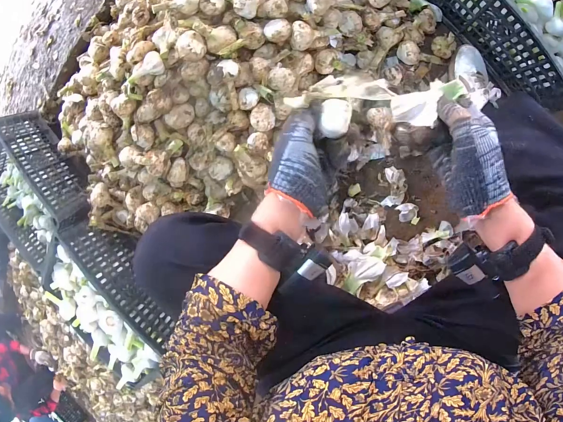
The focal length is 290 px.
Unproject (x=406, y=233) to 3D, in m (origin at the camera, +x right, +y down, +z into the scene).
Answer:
(0.286, 0.054, 0.618)

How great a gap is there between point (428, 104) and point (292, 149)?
0.460ft

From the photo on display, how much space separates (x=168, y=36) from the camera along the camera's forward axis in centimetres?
45.7

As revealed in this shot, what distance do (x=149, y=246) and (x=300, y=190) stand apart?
0.19m

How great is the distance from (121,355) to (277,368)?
52.2 cm

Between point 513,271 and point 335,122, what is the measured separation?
0.795ft

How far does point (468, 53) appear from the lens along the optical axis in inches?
17.65

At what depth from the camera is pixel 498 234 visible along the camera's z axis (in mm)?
207

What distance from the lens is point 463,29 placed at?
444mm

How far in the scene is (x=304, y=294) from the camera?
38.4cm

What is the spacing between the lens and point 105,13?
58.6 centimetres

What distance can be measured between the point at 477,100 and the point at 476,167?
14.31 inches

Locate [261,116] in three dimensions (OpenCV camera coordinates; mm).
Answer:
(-39, -179, 528)

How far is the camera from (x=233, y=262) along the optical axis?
294mm

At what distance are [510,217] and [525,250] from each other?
0.125 ft

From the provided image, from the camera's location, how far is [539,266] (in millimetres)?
183

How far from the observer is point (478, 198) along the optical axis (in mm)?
203

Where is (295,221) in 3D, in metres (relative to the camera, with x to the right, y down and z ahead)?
(0.014, 0.010, 0.295)
